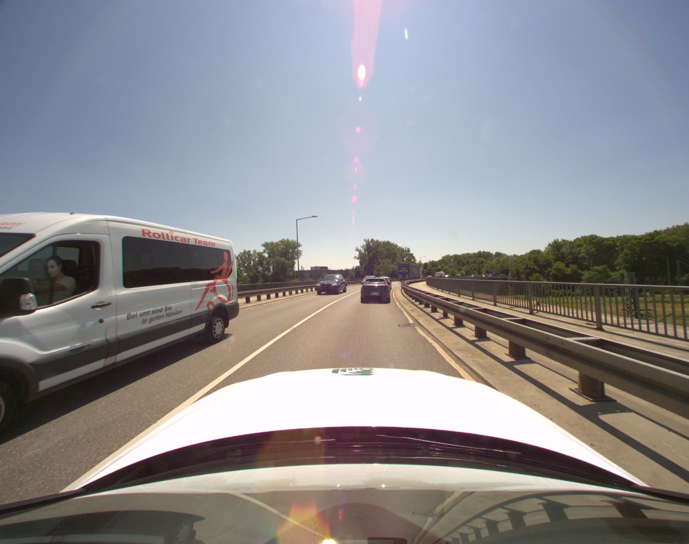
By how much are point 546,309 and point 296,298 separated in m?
14.4

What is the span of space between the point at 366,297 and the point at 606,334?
9815 millimetres

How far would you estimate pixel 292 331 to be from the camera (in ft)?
23.1

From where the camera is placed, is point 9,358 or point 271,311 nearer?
point 9,358

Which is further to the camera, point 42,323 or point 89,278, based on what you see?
point 89,278

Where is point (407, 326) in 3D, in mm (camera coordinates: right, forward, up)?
(1745, 7765, -1672)

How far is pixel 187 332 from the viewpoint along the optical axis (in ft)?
16.0

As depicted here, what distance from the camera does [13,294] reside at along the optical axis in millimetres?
2564

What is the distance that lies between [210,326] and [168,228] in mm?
2271

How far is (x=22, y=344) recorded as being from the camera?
2.52 metres

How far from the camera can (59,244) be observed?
3380mm

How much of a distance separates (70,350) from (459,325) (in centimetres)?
722

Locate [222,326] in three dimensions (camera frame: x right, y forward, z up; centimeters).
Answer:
(-302, 615, -131)

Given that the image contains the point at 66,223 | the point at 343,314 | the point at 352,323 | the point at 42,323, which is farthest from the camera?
the point at 343,314

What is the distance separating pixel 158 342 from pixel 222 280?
2138 millimetres

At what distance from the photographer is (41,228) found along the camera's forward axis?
359 cm

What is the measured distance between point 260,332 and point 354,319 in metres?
3.24

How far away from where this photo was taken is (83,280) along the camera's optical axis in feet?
9.66

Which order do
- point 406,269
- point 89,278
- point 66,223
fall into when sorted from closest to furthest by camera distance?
point 89,278 → point 66,223 → point 406,269

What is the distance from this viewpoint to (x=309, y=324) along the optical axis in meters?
8.14

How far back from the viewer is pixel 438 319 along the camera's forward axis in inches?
312

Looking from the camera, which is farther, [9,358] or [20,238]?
[20,238]

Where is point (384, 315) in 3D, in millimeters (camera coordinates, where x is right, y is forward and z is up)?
(1344, 9875, -1703)
